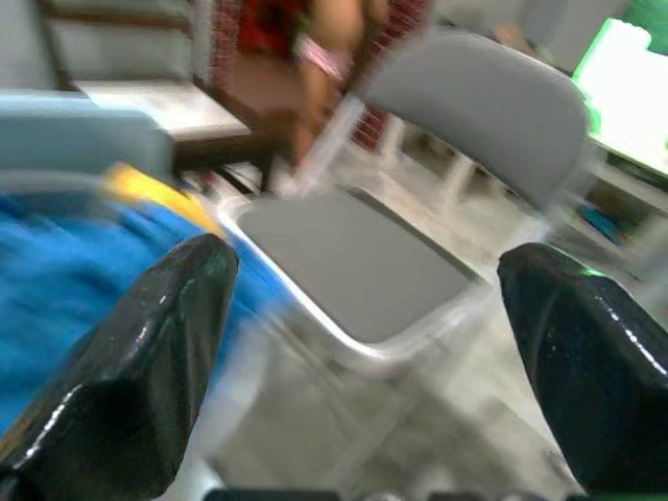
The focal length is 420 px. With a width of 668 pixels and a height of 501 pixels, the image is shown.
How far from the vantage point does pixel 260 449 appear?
86.3 centimetres

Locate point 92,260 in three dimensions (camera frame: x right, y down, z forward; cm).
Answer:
(-14.9, 0.8, 25.6)

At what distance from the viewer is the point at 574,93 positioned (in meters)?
0.677

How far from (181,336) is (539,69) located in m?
0.818

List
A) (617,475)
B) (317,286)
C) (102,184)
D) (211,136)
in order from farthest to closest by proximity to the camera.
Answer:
(211,136)
(317,286)
(102,184)
(617,475)

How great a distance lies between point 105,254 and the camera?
263mm

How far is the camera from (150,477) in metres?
0.068

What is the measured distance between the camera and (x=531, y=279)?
0.287 ft

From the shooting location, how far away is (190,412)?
3.09 inches

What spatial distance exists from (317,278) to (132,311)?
599mm

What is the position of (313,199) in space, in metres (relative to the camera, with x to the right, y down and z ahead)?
(-0.042, -0.097, 0.859)

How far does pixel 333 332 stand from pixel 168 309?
0.526 meters

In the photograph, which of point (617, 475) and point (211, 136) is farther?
point (211, 136)

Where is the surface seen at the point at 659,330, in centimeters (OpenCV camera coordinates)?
(5.0, 1.3, 6.3)

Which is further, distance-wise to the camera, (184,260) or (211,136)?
(211,136)

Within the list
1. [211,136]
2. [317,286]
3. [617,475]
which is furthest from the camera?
[211,136]

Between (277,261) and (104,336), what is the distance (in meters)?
0.607

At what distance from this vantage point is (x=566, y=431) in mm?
75

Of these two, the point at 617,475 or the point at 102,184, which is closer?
the point at 617,475

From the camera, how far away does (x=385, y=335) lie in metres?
0.612

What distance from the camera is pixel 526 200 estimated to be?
27.48 inches
